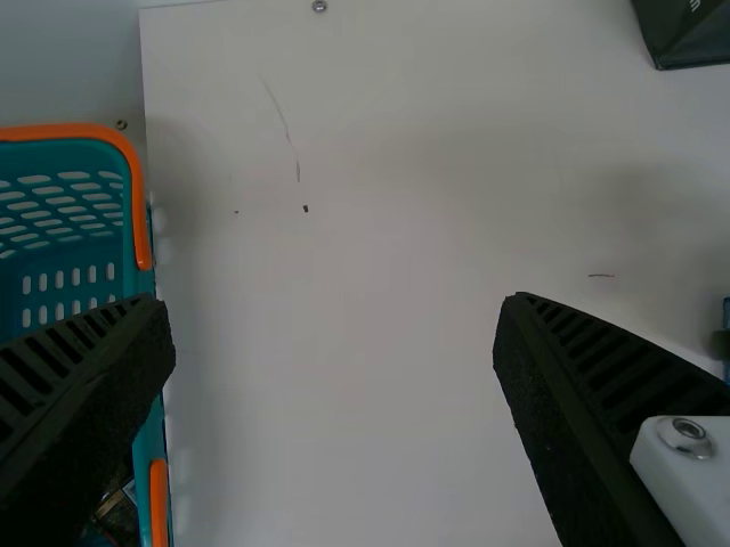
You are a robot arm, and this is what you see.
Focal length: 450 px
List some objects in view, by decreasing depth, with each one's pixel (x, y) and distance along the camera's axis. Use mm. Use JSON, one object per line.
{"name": "teal plastic basket", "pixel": [67, 235], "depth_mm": 476}
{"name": "black plastic object", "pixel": [76, 391], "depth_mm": 78}

